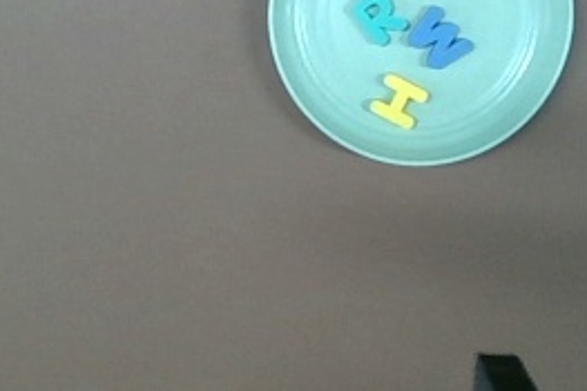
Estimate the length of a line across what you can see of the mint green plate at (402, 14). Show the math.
Actual span: about 19.9 cm
Endpoints: (268, 14), (572, 14)
Span in the image = 572 - 268 = 304 px
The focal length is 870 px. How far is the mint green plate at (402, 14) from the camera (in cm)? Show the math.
Distance from the camera = focal length * actual span / span in the image = 870 * 19.9 / 304 = 57.0 cm
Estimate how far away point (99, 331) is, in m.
0.63
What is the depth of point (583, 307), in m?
0.61
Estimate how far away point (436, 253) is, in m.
0.61
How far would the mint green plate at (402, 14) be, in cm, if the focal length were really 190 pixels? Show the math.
Distance from the camera = focal length * actual span / span in the image = 190 * 19.9 / 304 = 12.4 cm
